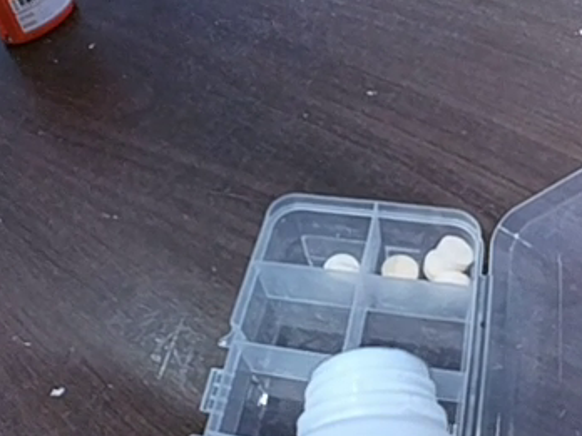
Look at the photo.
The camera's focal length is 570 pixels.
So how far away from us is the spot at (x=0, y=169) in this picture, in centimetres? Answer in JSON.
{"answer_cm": 23.9}
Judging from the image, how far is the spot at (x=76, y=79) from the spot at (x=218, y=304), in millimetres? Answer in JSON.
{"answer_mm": 163}
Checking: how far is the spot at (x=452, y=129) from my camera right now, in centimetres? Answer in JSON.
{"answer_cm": 20.7}
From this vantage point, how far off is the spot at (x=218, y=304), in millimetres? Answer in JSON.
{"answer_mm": 176}
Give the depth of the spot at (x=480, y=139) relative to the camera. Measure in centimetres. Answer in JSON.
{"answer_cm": 20.2}
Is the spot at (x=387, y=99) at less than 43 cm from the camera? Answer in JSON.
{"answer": true}
